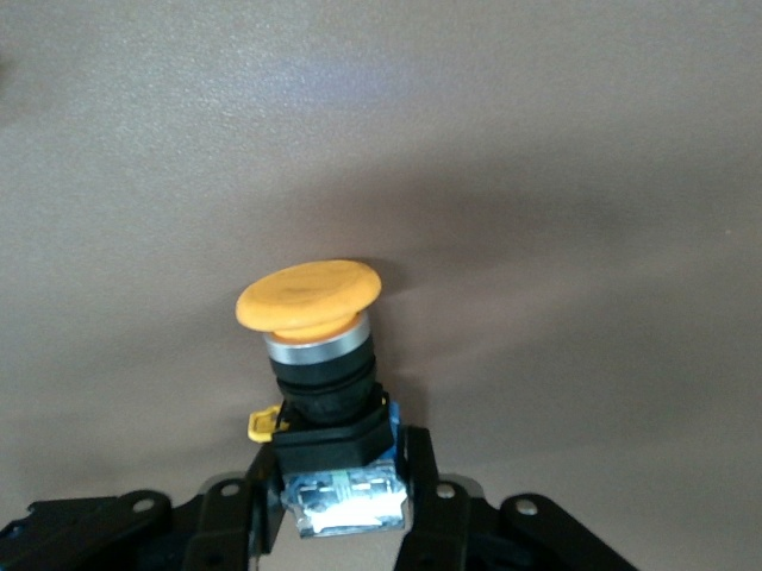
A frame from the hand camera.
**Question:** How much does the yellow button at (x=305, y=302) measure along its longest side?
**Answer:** Probably 39 mm.

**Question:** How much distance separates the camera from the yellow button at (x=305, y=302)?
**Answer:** I'd estimate 120 mm.

